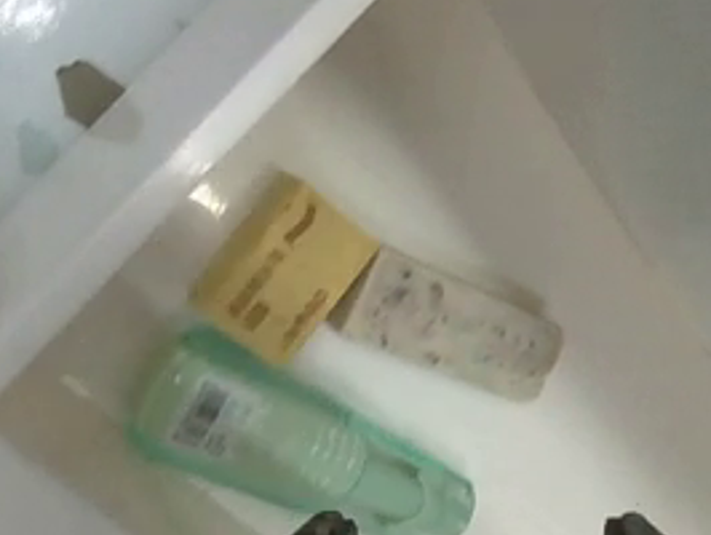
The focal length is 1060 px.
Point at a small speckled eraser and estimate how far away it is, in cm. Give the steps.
Pixel: (415, 311)
Opposite edges: (432, 368), (467, 281)
Span in pixels = √((467 - 432)² + (368 - 281)²) = 94 px
True span ≈ 2.0 cm
Distance from the camera = focal length × true span / span in pixels = 1060 × 2.0 / 94 = 22.6 cm
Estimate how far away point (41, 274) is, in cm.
13.9
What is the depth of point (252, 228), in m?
0.21
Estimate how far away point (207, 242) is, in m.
0.22
